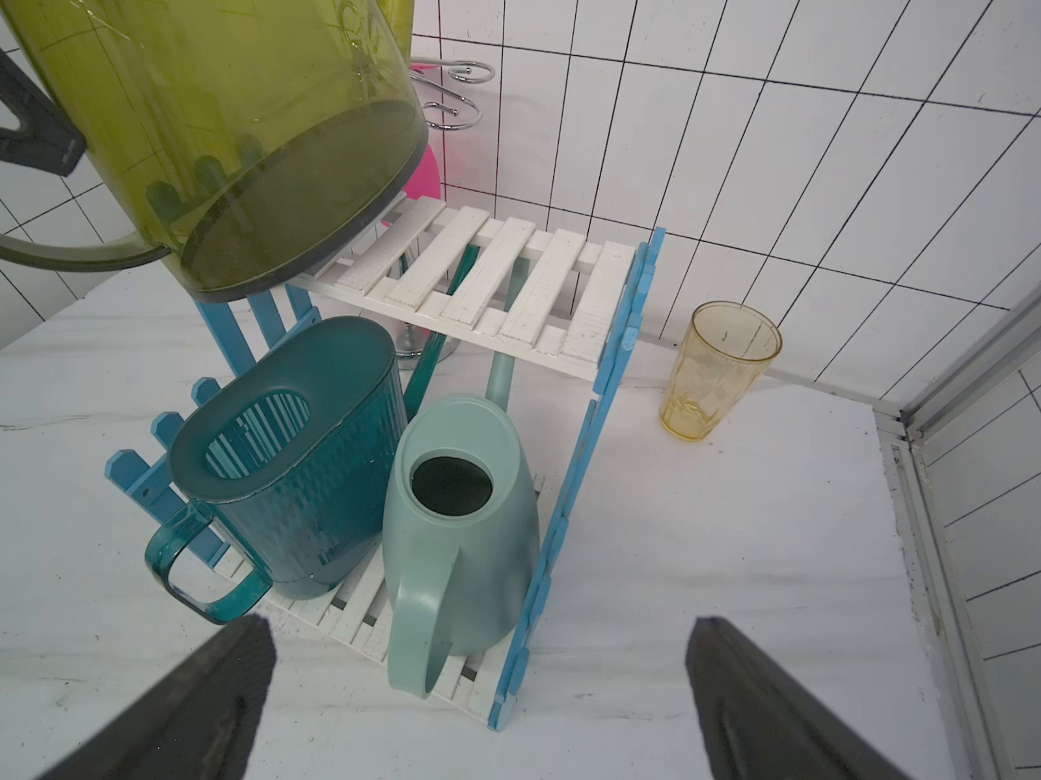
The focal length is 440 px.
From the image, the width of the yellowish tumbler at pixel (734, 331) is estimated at 3.0 inches.
